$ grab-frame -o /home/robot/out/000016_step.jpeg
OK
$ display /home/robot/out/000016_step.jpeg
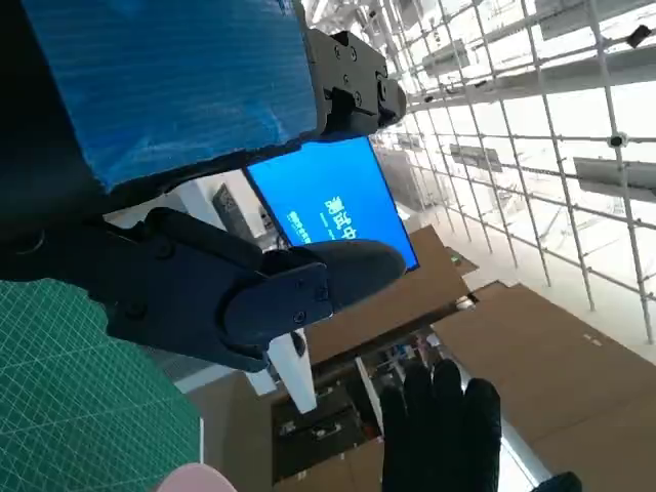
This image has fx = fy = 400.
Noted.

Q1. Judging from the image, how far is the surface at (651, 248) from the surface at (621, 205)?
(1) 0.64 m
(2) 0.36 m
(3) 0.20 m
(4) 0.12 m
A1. (2)

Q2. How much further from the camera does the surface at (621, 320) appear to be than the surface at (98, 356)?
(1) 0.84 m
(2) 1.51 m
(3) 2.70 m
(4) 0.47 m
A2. (3)

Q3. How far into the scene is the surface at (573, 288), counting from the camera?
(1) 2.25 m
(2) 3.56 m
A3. (2)

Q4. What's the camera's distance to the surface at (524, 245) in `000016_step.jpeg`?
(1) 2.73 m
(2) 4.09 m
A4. (2)

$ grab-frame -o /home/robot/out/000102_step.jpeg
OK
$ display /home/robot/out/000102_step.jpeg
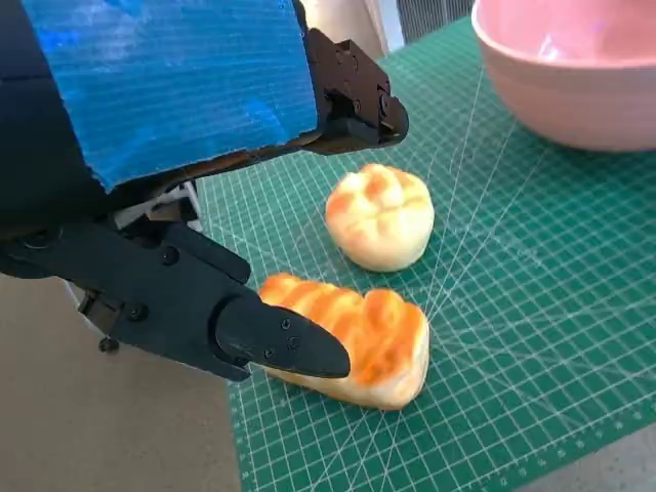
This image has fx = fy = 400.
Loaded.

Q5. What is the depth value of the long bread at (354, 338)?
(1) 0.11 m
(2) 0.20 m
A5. (2)

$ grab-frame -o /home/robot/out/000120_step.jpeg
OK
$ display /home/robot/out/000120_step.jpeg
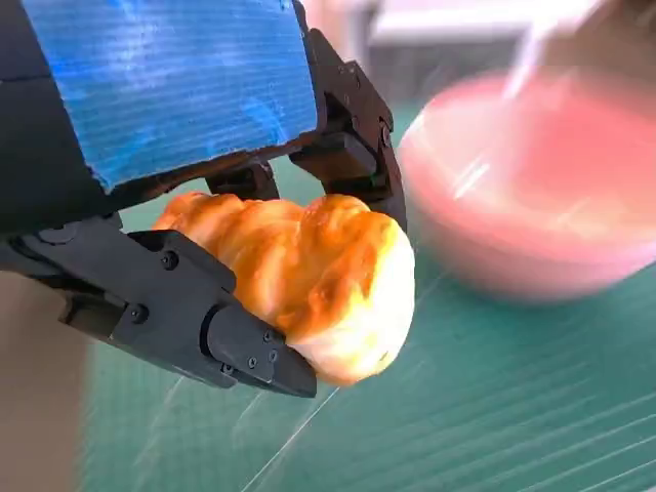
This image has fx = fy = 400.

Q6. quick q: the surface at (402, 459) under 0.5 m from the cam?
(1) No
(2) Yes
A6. (2)

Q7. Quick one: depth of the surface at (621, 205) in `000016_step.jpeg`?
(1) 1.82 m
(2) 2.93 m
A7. (2)

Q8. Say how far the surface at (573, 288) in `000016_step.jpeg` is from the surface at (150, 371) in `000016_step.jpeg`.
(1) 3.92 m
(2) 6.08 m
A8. (1)

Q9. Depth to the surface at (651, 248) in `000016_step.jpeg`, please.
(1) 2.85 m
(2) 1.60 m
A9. (1)

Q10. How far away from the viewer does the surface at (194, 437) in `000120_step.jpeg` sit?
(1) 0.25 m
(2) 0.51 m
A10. (1)

